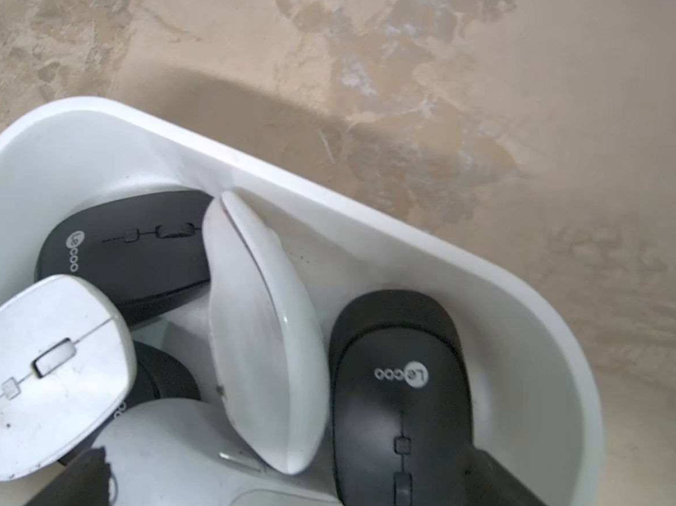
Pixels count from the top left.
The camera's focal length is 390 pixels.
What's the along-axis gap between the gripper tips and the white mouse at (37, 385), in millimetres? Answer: roughly 51 mm
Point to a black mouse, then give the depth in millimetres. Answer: (400, 415), 158 mm
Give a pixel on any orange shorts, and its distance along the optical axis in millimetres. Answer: No orange shorts in view, so I can't say.
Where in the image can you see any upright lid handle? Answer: I can't tell, because I don't see any upright lid handle.
